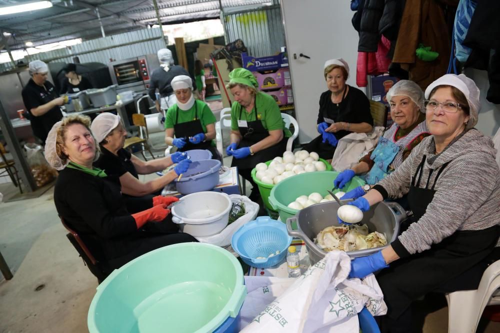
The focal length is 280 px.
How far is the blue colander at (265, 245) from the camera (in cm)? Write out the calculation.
Opposite edges: (231, 240), (292, 240)
True size: about 33.2 cm
Size in the image = 292 - 231 = 61 px
Distance from the camera = focal length * true size / size in the image = 280 * 33.2 / 61 = 152.4 cm
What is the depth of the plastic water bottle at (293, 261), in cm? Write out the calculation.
Opposite edges: (291, 245), (295, 277)
True size: about 14.9 cm
Size in the image = sqrt((295 - 291)^2 + (277 - 245)^2) = 32 px
Distance from the camera = focal length * true size / size in the image = 280 * 14.9 / 32 = 130.4 cm
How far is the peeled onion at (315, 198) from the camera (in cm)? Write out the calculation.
Opposite edges: (308, 197), (322, 197)
True size: about 9.3 cm
Size in the image = 322 - 308 = 14 px
Distance from the camera = focal length * true size / size in the image = 280 * 9.3 / 14 = 186.0 cm
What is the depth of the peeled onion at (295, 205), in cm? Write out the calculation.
Opposite edges: (289, 203), (303, 208)
True size: about 8.7 cm
Size in the image = sqrt((303 - 289)^2 + (208 - 203)^2) = 15 px
Distance from the camera = focal length * true size / size in the image = 280 * 8.7 / 15 = 162.4 cm
